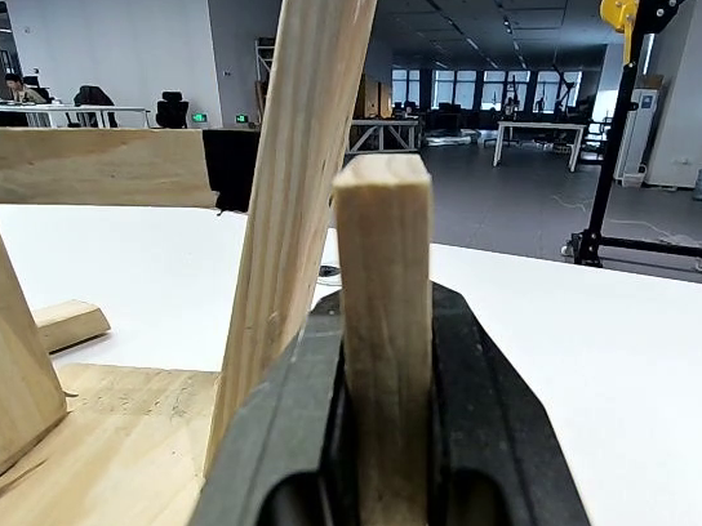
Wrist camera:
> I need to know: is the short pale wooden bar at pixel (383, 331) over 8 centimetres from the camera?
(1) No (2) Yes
(1) No
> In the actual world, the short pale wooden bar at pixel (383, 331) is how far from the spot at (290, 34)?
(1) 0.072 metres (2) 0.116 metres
(1) 0.072 metres
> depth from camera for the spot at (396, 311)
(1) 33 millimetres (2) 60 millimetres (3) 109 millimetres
(2) 60 millimetres
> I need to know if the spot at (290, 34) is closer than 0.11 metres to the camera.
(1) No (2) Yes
(2) Yes
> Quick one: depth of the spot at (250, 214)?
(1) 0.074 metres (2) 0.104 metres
(2) 0.104 metres
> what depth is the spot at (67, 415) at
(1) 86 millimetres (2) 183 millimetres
(2) 183 millimetres
